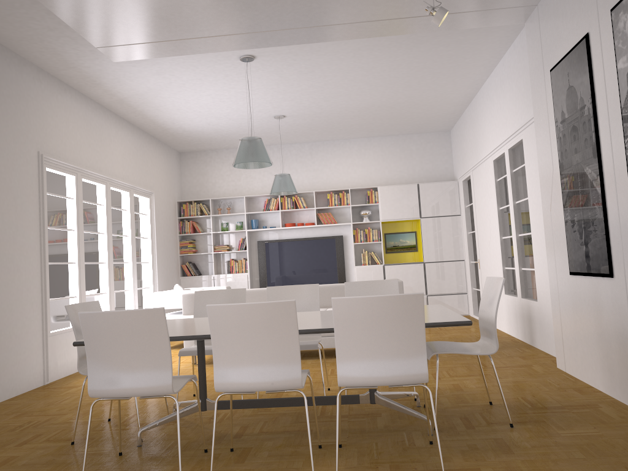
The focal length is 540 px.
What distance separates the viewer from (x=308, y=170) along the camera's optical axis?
421 inches

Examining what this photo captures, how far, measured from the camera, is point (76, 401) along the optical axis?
493cm

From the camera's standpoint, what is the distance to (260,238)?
10.6 metres

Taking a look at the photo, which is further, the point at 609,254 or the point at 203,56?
the point at 203,56

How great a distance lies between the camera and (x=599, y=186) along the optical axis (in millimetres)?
3915

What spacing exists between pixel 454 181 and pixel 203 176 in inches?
192

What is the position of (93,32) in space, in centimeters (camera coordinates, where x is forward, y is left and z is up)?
(493, 200, 174)

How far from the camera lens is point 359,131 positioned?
397 inches

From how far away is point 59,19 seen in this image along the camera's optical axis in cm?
502

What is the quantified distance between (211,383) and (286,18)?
3527mm

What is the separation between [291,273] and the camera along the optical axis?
34.2 ft

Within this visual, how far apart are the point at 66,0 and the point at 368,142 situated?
7.00 m

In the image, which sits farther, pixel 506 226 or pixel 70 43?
pixel 506 226

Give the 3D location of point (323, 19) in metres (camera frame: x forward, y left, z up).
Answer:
(4.96, -0.09, 1.87)

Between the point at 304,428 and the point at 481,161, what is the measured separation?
5.60 metres

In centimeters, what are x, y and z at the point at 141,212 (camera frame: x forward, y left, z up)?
(889, 281, 19)

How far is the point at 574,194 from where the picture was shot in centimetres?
436

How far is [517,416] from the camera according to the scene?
3661 mm

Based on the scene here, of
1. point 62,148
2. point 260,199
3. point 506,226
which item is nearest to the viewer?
point 62,148

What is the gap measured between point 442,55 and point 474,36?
57cm

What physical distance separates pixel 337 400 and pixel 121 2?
3.57 meters

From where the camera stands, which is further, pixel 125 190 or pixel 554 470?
pixel 125 190

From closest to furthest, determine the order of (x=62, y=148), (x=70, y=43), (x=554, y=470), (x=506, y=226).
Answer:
(x=554, y=470) < (x=70, y=43) < (x=62, y=148) < (x=506, y=226)
